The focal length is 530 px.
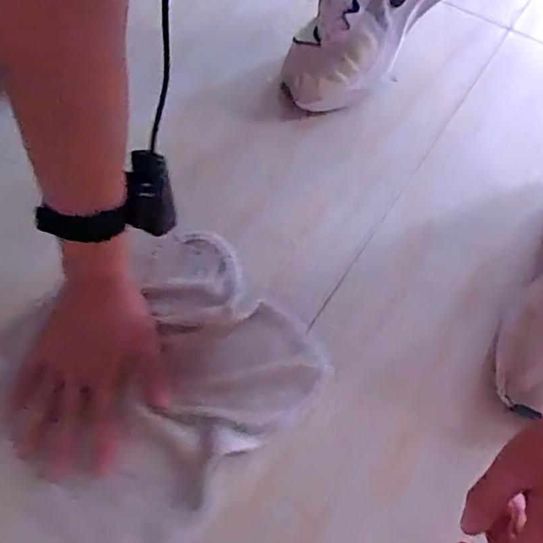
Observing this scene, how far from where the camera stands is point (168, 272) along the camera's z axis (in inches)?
21.25

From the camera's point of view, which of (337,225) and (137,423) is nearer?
(137,423)

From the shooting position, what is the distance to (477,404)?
48.4 centimetres

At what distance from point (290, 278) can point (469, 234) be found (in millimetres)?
201

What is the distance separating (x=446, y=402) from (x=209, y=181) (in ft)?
1.109

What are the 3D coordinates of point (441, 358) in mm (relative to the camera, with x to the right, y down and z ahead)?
(164, 84, 509)

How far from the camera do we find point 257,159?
0.607 m

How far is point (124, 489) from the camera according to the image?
458 mm

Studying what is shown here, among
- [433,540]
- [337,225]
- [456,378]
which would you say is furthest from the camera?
[337,225]

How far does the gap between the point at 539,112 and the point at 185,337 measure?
49.4 centimetres

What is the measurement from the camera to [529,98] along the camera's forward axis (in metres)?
0.647

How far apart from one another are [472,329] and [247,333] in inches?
8.69

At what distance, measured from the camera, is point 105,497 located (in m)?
0.456

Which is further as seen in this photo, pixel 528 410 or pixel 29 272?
pixel 29 272

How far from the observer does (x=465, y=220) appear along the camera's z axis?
580 mm

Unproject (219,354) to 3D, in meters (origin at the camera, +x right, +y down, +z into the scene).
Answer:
(-0.049, 0.079, 0.504)

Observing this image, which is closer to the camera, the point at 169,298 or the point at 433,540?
the point at 433,540

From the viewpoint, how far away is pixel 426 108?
2.099 feet

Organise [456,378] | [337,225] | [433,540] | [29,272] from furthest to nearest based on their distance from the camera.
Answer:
[29,272]
[337,225]
[456,378]
[433,540]

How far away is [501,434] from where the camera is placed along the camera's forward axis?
468 mm

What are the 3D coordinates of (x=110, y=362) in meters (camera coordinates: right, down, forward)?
(-0.150, 0.085, 0.501)

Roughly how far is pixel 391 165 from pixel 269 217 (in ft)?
0.507

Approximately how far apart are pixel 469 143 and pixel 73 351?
0.487m
